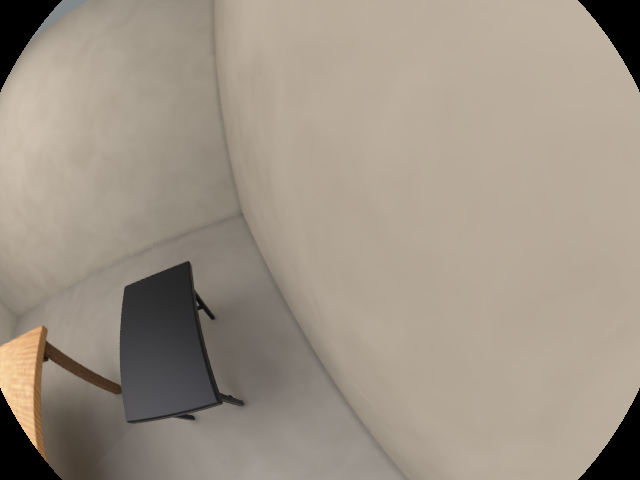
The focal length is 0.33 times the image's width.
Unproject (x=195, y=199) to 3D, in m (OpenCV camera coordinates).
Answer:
(-1.286, -0.418, 1.910)

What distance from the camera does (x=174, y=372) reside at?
581 millimetres

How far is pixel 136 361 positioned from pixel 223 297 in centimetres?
90.6

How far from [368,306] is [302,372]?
0.97 meters

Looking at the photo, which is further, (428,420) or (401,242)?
(428,420)

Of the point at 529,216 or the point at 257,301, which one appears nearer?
the point at 529,216

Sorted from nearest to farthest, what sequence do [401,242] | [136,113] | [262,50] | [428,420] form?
[401,242] < [428,420] < [262,50] < [136,113]

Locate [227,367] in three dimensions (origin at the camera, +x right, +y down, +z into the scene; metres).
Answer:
(-0.576, 0.794, 1.071)

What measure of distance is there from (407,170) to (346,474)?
4.405ft

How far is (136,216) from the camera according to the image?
63.25 inches

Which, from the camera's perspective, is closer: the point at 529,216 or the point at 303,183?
the point at 529,216

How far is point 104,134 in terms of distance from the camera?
1.00 metres

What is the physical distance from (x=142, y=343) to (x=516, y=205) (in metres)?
1.20

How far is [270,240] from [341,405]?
101.6 cm

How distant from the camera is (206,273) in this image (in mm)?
1639

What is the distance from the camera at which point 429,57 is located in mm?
119

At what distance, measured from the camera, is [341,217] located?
368 mm

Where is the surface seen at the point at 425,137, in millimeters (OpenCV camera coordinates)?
(100, -97, 168)

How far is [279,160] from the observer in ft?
1.83

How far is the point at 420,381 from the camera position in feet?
0.96

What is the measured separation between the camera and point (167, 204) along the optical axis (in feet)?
5.77

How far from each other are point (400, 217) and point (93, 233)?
276.3 cm

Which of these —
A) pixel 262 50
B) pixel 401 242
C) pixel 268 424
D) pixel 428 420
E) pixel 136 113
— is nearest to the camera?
pixel 401 242
